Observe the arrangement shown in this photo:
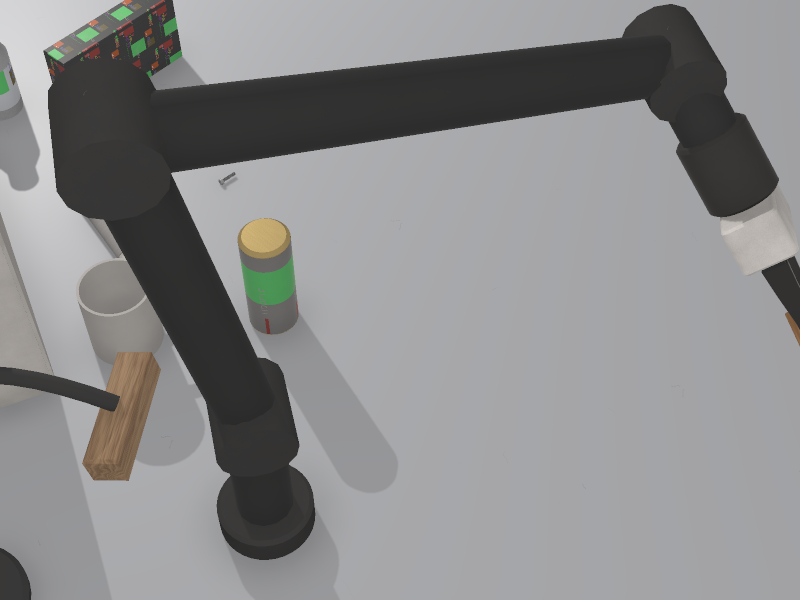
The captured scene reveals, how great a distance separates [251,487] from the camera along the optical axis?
111.2cm

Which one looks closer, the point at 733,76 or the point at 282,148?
the point at 282,148

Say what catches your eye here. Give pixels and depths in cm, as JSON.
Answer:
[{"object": "can", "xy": [268, 275], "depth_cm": 126.3}]

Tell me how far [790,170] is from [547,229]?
0.310m

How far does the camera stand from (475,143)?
1.525 m

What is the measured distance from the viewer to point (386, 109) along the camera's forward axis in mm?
887

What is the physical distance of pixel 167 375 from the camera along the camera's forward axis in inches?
51.69

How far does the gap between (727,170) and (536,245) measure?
359 mm

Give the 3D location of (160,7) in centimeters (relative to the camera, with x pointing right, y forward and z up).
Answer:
(-29.3, 154.3, 35.8)

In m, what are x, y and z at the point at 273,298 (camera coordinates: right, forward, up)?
(-0.130, 1.293, 0.002)

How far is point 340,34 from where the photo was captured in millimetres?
1649

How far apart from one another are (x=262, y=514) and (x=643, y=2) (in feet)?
3.026

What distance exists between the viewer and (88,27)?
151.1 cm

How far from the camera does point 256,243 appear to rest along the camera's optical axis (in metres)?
1.248

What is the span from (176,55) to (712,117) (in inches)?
30.74

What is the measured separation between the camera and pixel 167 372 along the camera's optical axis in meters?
1.315

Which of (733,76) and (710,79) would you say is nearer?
(710,79)

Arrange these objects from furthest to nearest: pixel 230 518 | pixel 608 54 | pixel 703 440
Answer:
pixel 703 440, pixel 230 518, pixel 608 54
